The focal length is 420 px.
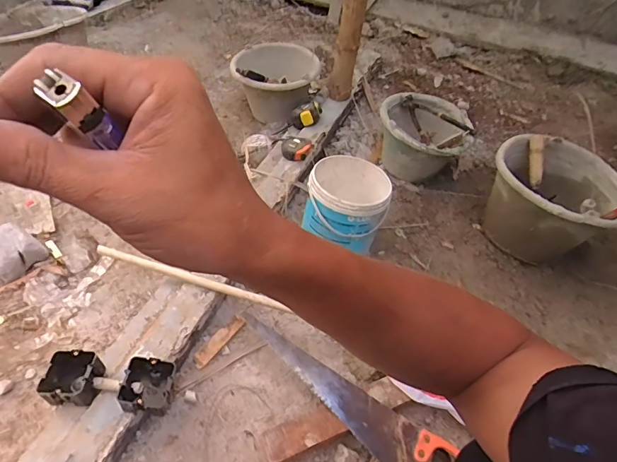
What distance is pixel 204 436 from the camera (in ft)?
2.18

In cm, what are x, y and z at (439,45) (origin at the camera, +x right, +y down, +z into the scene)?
(61.1, -86.5, 194.0)

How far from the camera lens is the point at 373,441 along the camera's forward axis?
25.86 inches

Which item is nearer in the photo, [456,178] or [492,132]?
[456,178]

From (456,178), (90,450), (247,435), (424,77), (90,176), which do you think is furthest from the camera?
(424,77)

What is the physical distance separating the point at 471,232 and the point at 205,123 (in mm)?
996

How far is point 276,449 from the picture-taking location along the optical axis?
0.64m

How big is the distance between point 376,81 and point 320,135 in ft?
1.77

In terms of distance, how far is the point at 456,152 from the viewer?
1.03 metres

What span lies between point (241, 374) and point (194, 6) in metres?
1.84

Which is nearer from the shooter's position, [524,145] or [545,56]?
[524,145]

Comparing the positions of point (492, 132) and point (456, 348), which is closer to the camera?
point (456, 348)

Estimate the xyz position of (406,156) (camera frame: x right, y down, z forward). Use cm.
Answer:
(26.1, -19.9, 110.7)

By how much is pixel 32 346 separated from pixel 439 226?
0.93 meters

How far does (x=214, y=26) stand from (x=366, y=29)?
0.68m

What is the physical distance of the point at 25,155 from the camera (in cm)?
15.1

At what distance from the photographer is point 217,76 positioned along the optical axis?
4.866 feet

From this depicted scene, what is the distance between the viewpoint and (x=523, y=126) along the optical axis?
1697 millimetres

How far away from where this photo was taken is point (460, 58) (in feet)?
6.57

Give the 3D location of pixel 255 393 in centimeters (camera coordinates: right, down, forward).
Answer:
(-9.1, 28.2, 72.2)

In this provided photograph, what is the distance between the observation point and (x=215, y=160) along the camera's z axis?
18.0 cm

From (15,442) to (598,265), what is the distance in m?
1.18

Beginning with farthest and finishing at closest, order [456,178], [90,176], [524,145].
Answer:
[456,178] → [524,145] → [90,176]
